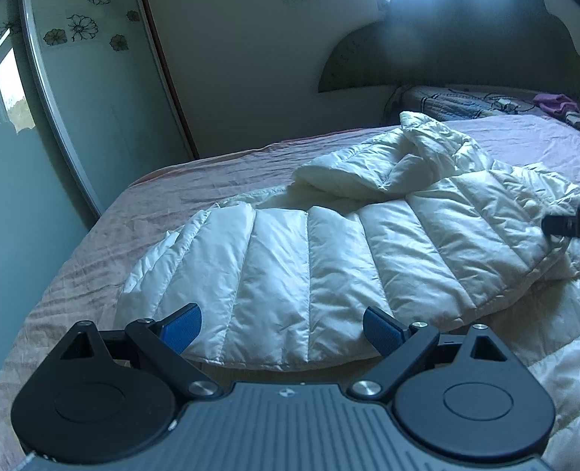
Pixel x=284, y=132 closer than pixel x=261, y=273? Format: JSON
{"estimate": false}
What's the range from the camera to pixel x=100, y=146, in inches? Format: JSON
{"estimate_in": 30.6}
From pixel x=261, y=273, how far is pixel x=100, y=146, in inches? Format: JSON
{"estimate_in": 36.5}
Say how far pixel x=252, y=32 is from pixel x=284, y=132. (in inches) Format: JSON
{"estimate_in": 21.8}
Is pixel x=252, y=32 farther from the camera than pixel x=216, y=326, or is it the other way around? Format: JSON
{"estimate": "pixel x=252, y=32"}
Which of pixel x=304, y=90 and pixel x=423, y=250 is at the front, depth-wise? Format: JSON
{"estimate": "pixel x=423, y=250"}
